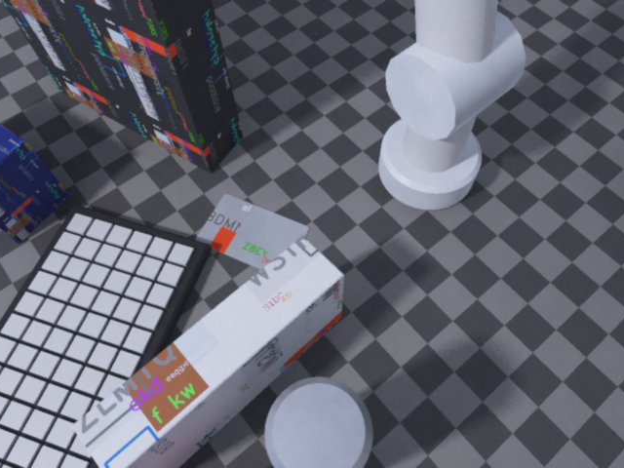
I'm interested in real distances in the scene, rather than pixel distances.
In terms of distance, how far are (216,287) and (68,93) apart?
0.887ft

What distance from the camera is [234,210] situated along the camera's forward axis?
18.22 inches

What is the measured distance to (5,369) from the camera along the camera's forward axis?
1.261ft

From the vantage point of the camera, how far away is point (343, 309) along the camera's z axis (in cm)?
41.7

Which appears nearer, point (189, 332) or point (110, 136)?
point (189, 332)

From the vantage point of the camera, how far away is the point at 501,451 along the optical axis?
36.3cm

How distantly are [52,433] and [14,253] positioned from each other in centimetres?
16.8

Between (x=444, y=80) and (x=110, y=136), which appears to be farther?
(x=110, y=136)

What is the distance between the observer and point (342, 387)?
0.258 metres

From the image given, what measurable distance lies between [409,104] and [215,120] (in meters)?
0.170

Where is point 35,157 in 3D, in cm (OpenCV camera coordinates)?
(-22.4, -6.2, 42.1)

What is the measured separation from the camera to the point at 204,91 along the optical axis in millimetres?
411

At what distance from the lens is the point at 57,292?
16.22 inches

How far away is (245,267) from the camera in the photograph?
437 mm

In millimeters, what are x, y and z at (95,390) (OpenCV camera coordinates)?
(-157, 113, 375)

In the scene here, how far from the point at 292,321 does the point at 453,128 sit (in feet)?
0.559
